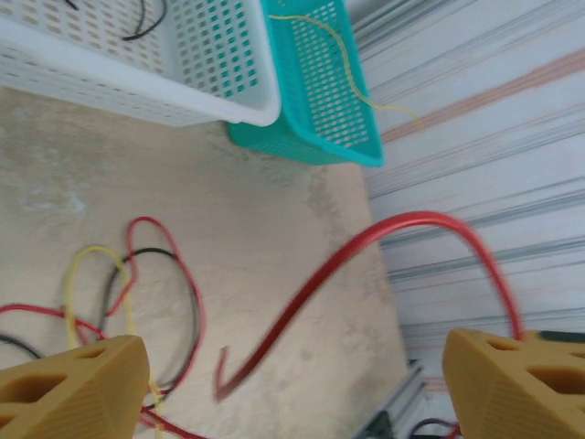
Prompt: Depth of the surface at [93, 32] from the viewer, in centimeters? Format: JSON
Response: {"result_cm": 30.5}

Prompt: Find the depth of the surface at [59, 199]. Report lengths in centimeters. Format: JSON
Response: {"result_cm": 25.5}

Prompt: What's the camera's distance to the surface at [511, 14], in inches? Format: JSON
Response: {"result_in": 25.9}

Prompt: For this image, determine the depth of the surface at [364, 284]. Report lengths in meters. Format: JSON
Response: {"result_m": 0.618}

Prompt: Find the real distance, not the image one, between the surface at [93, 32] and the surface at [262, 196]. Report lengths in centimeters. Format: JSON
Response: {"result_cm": 24.0}

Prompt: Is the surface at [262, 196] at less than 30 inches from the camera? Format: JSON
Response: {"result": true}

